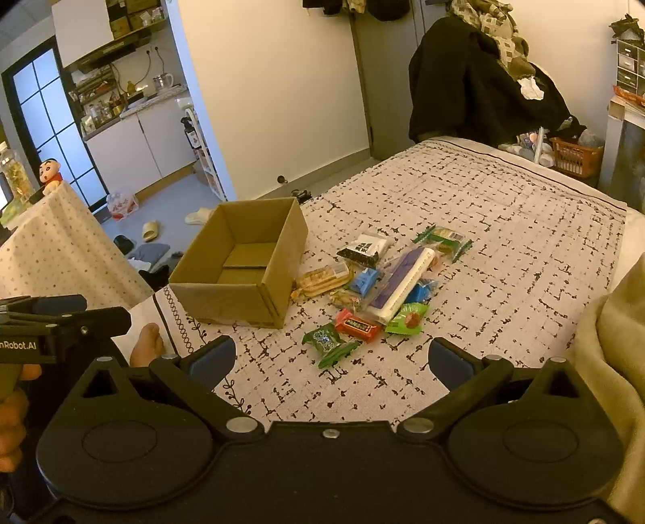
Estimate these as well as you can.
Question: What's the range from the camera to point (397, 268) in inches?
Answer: Somewhere near 15.5 in.

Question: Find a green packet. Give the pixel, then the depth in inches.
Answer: (328, 342), 13.8 in

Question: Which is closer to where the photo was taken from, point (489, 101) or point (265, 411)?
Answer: Point (265, 411) is in front.

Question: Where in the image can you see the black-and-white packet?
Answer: (365, 248)

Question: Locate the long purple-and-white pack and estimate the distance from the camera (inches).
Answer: (397, 286), 14.3 in

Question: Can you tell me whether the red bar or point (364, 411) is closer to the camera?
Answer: Point (364, 411) is closer.

